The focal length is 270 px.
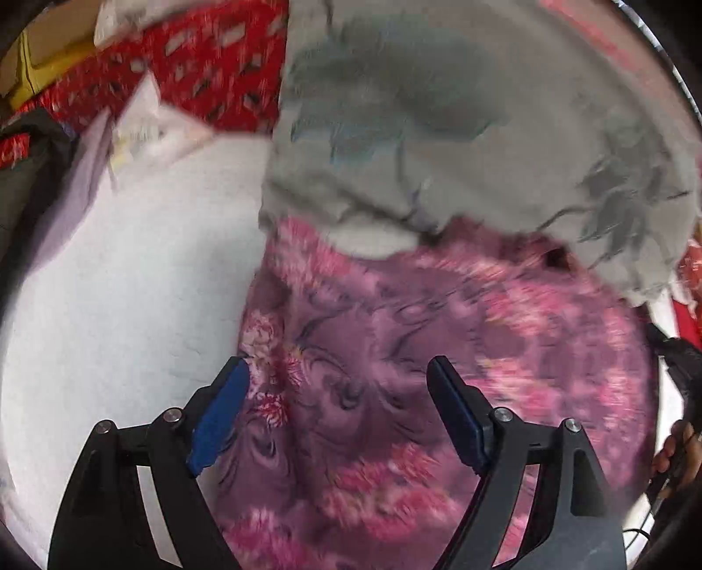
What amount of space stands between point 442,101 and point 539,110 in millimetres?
80

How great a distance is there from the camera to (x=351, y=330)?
0.433ft

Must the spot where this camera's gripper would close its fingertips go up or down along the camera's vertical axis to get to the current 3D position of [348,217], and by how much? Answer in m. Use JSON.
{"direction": "up", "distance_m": 0.086}

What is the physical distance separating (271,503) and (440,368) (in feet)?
0.317

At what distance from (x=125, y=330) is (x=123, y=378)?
1.36 inches

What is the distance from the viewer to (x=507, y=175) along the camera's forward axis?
154 mm

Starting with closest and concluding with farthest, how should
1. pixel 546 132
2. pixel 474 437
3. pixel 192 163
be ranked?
pixel 474 437 → pixel 546 132 → pixel 192 163

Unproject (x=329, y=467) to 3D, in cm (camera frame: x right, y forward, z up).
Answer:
(-0.6, 10.1, -7.9)

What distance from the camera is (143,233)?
18.6cm

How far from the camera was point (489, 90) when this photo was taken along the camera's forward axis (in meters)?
0.125

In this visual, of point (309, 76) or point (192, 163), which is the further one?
point (192, 163)

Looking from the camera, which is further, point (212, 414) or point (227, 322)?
point (227, 322)

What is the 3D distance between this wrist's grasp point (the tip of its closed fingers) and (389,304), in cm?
3.8

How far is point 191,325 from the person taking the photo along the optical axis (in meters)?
0.154

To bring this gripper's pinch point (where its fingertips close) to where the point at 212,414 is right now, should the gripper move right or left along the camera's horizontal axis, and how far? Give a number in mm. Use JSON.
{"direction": "left", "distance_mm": 42}

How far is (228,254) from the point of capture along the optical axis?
0.182 metres

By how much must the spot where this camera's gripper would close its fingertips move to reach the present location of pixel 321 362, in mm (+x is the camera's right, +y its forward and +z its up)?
(-9, -10, 1)

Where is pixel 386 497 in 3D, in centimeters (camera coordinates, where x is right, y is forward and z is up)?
(2.1, 9.9, -9.9)

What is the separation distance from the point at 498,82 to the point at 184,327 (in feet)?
0.883

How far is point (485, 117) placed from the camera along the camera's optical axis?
136 millimetres

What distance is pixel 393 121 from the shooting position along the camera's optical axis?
0.150 metres

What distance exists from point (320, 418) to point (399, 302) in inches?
2.86

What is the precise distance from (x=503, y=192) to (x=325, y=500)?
21.7 cm

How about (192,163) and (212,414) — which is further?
(192,163)

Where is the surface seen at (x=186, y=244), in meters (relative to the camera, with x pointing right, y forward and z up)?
(-0.122, 0.184, 0.035)

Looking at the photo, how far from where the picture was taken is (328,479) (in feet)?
0.323

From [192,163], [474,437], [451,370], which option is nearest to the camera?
[474,437]
